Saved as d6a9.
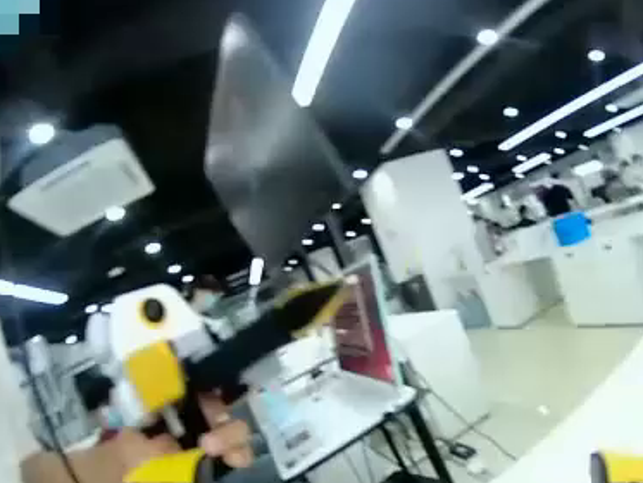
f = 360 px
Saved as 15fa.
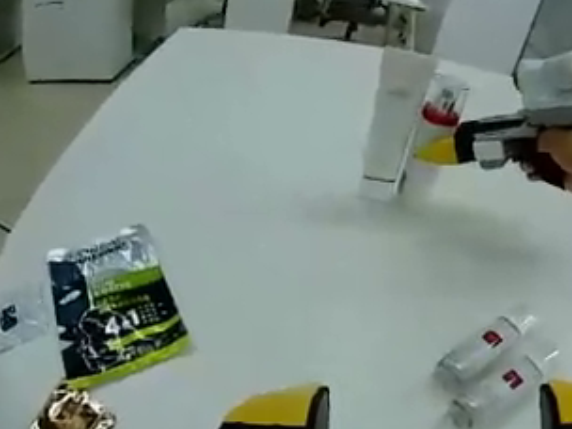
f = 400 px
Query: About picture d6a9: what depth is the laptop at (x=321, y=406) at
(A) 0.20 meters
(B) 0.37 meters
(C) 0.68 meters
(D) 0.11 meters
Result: (C)
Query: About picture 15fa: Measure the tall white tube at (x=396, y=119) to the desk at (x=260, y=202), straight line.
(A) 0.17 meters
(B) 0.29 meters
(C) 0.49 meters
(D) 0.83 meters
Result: (A)
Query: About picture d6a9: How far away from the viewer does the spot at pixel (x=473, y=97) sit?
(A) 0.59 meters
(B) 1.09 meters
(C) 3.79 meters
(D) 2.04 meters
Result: (C)
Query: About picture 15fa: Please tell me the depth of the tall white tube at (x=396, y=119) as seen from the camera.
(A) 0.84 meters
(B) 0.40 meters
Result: (B)
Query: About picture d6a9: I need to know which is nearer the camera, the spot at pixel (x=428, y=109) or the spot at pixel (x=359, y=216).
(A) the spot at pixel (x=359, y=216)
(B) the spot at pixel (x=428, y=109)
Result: (B)
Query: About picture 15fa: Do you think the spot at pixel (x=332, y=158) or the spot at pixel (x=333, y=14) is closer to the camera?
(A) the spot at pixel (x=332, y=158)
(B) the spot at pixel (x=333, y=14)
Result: (A)
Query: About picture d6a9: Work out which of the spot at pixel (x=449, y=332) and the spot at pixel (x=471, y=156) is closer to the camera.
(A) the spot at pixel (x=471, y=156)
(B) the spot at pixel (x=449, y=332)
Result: (B)
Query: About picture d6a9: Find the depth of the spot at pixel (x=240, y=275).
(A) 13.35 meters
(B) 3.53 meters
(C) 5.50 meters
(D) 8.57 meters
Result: (C)
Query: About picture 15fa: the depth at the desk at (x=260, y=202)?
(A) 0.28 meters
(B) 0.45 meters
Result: (B)
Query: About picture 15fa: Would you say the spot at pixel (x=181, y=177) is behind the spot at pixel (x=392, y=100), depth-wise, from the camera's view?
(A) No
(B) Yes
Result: (B)
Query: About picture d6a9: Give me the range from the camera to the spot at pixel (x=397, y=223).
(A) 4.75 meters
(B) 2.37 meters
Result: (A)
